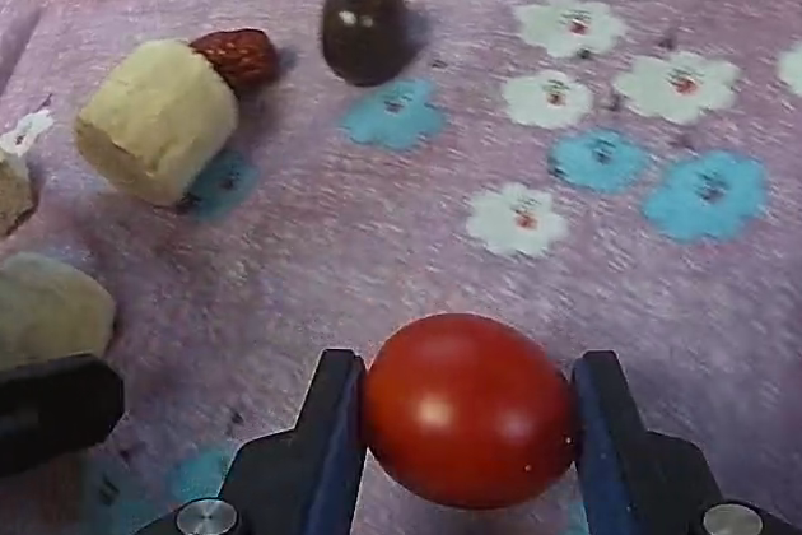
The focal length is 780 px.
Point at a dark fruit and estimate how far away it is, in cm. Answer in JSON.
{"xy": [363, 35], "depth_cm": 18.8}
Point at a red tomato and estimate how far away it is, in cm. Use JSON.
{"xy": [462, 403], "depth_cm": 10.3}
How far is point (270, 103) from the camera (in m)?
0.204
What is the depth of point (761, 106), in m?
0.168
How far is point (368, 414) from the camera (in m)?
0.110
